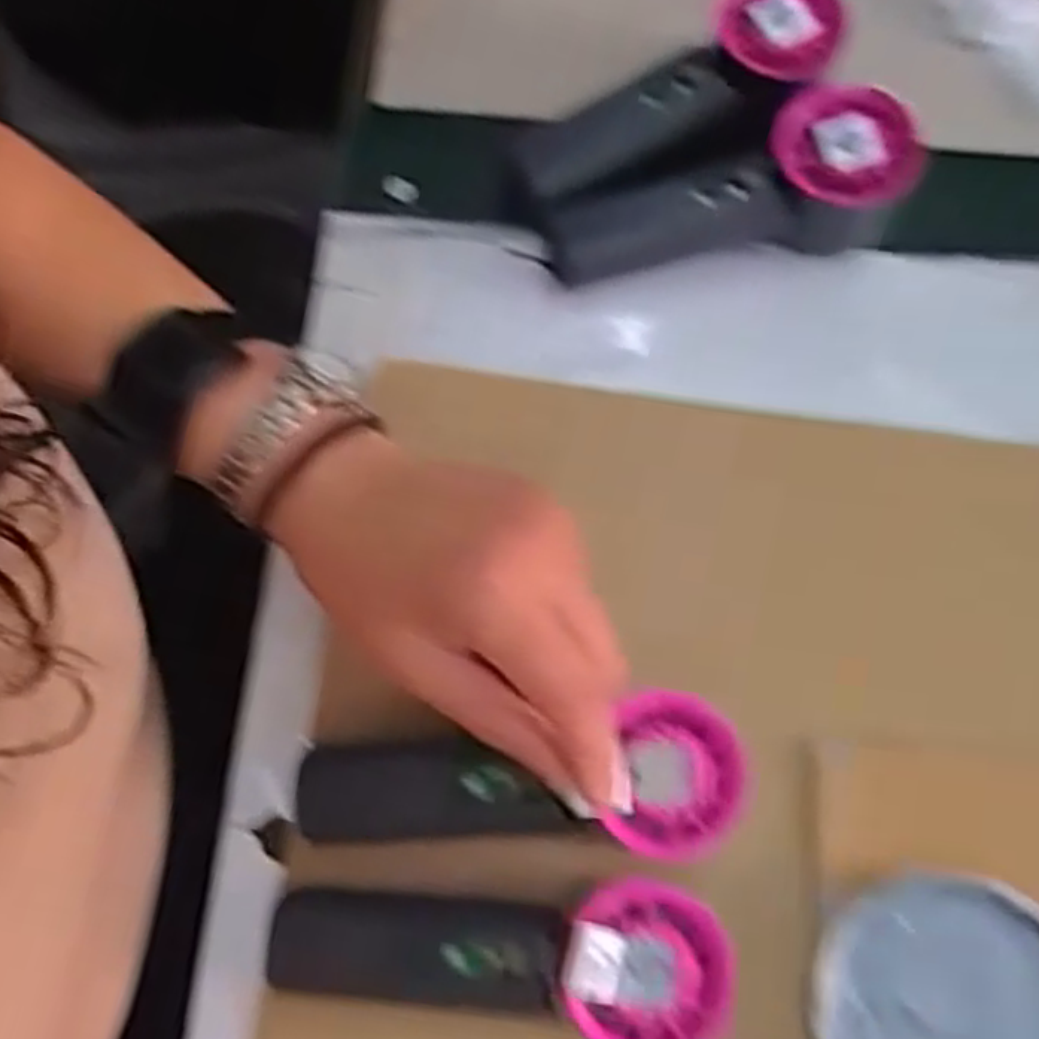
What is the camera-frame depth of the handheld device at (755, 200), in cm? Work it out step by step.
Edges: (549, 217), (924, 168)
True span parallel to the image plane ≈ 16.7 cm
Span in the image = √((924 − 549)² + (217 − 168)²) = 378 px
Focal length ≈ 1050 px
Distance = focal length × true span / span in the image = 1050 × 16.7 / 378 = 46.4 cm
